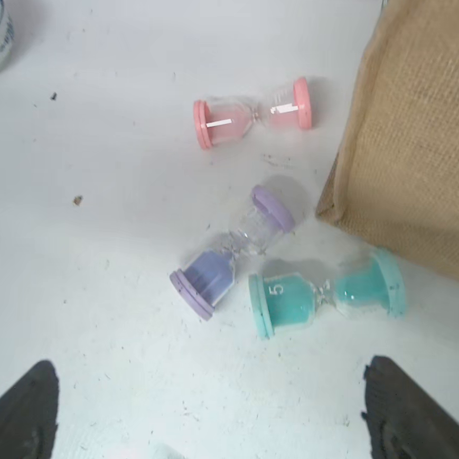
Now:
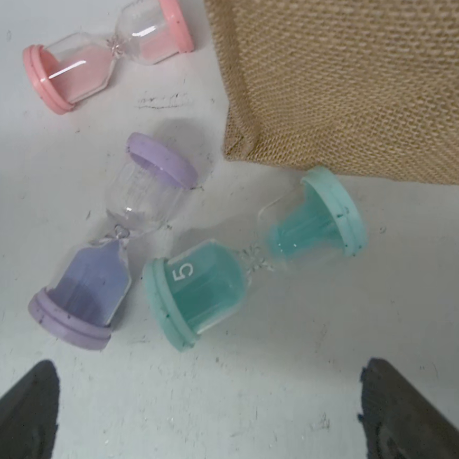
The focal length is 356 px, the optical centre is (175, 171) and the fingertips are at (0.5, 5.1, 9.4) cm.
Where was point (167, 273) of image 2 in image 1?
[265, 286]
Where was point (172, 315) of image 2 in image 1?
[264, 314]
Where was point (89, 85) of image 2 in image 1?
[229, 136]
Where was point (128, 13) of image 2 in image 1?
[271, 94]
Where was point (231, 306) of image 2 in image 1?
[301, 322]
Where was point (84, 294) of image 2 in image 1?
[204, 281]
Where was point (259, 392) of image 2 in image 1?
[304, 386]
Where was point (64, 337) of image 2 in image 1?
[191, 304]
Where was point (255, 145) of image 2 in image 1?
[342, 217]
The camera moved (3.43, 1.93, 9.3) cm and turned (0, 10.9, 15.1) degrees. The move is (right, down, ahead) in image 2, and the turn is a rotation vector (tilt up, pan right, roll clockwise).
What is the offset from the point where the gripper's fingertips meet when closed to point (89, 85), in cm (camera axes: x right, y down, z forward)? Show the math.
Same point in image 1: (229, 136)
Lens distortion: small
With the camera's turn undone = (229, 136) rotated by (0, -10.9, -15.1) degrees = (151, 132)
Disparity in x = 151 - 89 = 62 px
Pixels from centre = 151 - 175 = -24 px
Depth = (focal length * move right - pixels from centre * move ahead) / disparity = (356 * 3.43 - (-24) * 9.3) / 62 = (1221.08 - (-223.2)) / 62 = 1444.28 / 62 = 23.3 cm
Right of the camera: about -5.6 cm
Down from the camera: about -5.2 cm
Offset = (right, down, depth) - fingertips = (-5.6, -5.2, 23.3) - (0.5, 5.1, 9.4) = (-6.1, -10.3, 13.9) cm
Between the fingers? no
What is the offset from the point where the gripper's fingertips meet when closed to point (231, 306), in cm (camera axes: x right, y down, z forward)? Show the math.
Same point in image 1: (301, 322)
Lens distortion: small, but non-square pixels can throw off triangulation
Depth by eye: about 16.2 cm
Right of the camera: about 2.5 cm
Down from the camera: about 5.7 cm
Offset = (right, down, depth) - fingertips = (2.5, 5.7, 16.2) - (0.5, 5.1, 9.4) = (2.0, 0.6, 6.8) cm
Between the fingers? no
